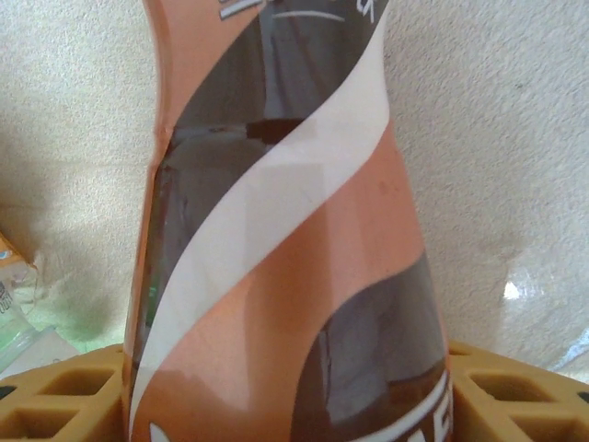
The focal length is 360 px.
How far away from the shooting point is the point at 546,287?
82 millimetres

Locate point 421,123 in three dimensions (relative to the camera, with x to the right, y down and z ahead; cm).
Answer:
(2.7, -2.0, 7.6)

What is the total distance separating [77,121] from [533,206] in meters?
0.111

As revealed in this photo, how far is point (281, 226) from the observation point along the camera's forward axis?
0.183ft

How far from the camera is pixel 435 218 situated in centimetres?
8.2

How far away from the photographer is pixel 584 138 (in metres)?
0.070

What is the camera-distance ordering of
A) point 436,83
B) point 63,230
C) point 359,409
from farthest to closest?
point 63,230 → point 436,83 → point 359,409

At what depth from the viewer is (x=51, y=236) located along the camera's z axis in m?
0.110

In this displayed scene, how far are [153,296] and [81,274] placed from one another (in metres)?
0.069

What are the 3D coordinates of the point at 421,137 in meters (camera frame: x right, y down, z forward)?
(0.028, -0.017, 0.077)

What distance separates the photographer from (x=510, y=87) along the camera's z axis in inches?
2.76

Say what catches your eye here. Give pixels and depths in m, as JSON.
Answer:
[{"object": "orange-brown bottle", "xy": [286, 239], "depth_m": 0.055}]

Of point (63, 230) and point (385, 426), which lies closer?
point (385, 426)

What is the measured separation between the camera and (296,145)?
0.189 feet

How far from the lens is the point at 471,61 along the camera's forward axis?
7.0 centimetres

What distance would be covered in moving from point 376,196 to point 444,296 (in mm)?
44

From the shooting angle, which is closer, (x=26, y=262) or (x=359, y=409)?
(x=359, y=409)
